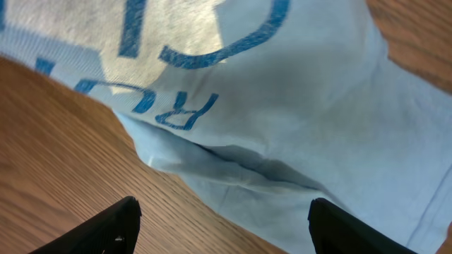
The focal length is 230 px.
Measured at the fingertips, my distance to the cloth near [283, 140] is 9.4 cm.
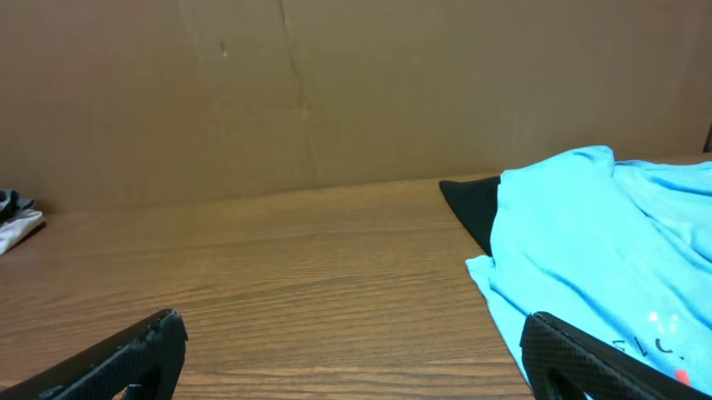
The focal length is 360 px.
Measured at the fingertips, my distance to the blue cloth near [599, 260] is 36.3 cm.
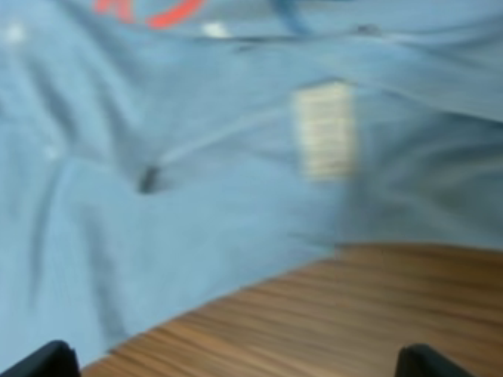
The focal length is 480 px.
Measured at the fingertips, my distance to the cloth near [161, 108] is 21.5 cm.
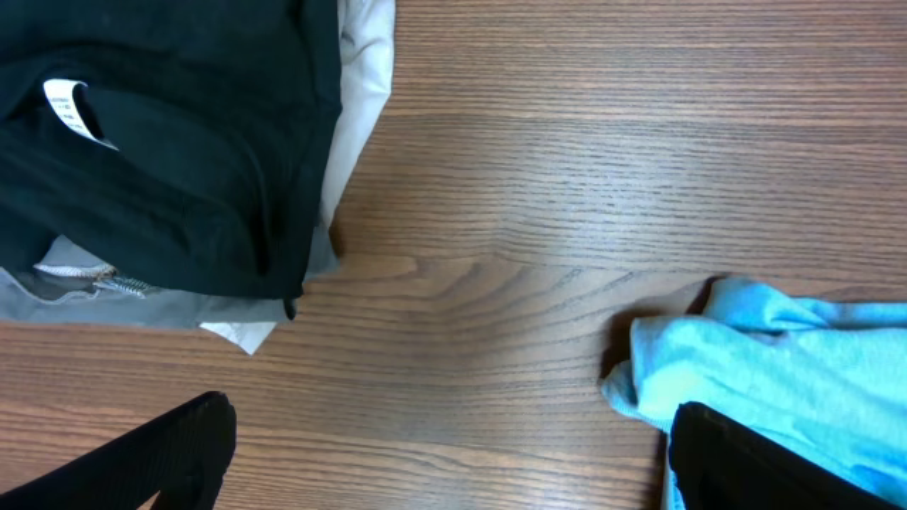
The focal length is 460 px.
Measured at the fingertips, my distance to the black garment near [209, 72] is 17.9 cm.
